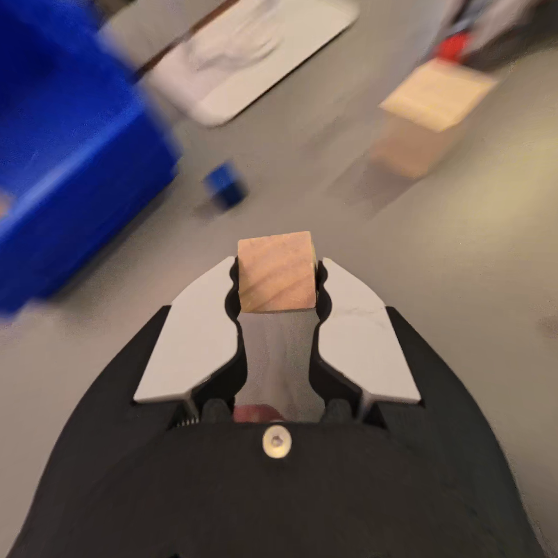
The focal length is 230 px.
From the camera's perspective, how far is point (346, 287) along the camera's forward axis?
0.101 metres

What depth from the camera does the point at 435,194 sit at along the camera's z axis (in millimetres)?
202

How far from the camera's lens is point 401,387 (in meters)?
0.063

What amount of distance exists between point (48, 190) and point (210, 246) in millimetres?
118

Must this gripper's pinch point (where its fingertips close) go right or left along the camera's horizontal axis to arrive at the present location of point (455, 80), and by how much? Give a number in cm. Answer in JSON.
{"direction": "right", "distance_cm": 12.9}

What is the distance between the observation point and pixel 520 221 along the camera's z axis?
0.600 feet

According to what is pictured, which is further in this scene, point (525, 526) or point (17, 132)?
point (17, 132)

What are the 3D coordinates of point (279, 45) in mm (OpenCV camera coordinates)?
(1, -288, 289)

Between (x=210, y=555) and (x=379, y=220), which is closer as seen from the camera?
(x=210, y=555)

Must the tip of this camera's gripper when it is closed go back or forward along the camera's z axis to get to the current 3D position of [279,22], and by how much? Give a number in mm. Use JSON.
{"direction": "forward", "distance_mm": 159}

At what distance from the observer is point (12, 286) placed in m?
0.185

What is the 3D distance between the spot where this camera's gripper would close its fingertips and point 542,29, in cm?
36.9

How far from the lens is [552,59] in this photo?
22.3 cm

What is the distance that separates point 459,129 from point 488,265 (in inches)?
5.31

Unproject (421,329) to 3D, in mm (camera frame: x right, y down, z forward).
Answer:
(104, 37, 172)

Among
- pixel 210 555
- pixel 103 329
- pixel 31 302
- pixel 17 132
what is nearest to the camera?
pixel 210 555

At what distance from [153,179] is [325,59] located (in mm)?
243

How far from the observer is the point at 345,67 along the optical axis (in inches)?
10.39

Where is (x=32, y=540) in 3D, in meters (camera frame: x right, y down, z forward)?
(-0.042, 0.045, 0.040)

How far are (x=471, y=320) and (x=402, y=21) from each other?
1.132 feet

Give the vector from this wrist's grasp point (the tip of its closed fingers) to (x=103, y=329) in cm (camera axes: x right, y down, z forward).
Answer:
(-16.0, 5.6, 7.1)

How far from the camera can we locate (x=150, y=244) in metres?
0.235

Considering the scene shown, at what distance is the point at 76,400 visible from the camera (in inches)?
7.77

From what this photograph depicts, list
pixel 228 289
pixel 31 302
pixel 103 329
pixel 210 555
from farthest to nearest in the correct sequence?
pixel 31 302 > pixel 103 329 > pixel 228 289 > pixel 210 555

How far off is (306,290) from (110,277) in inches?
8.40

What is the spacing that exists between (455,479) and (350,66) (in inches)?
14.01
